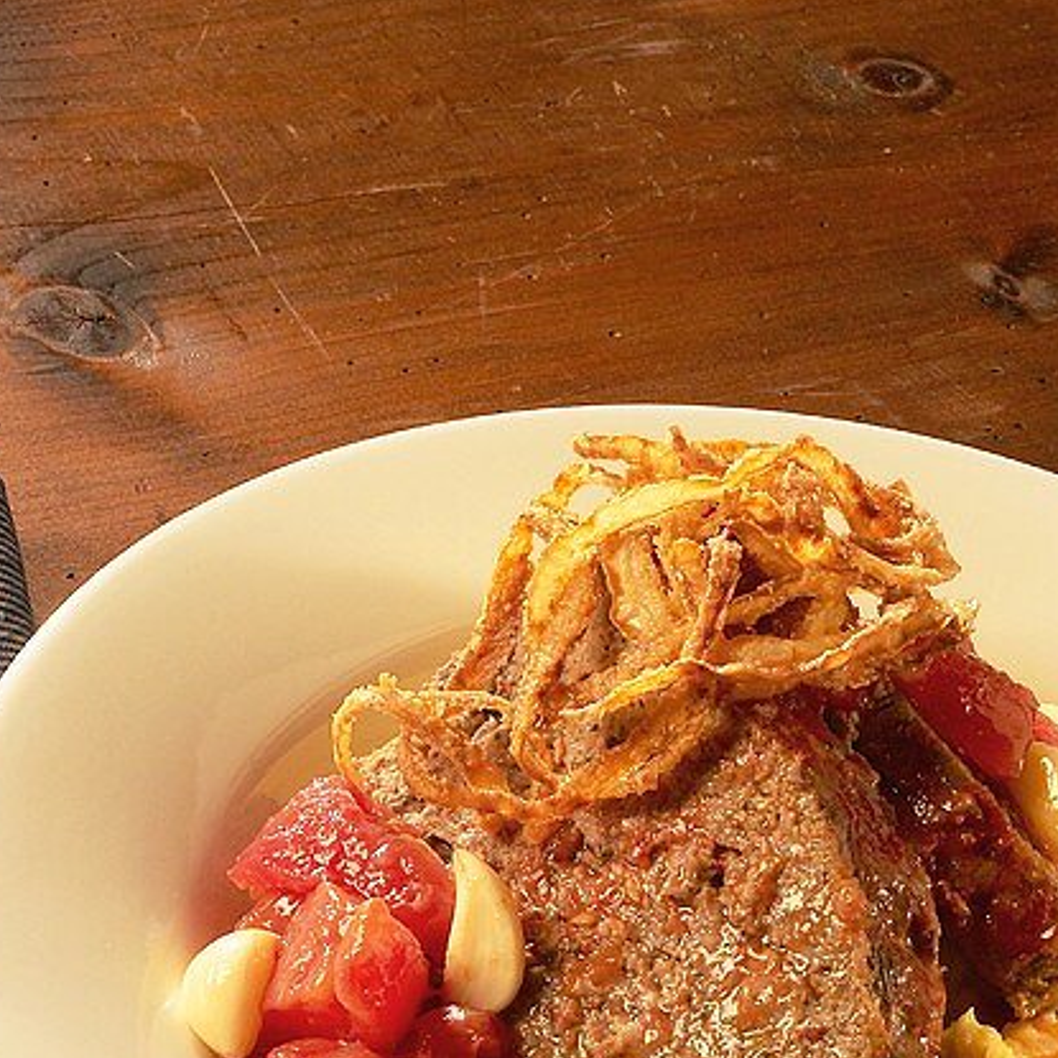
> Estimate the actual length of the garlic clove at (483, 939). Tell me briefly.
Estimated 2.9 cm.
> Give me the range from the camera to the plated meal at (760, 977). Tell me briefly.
Close to 75.1 cm.
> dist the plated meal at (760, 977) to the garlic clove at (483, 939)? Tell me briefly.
Roughly 5.0 cm.
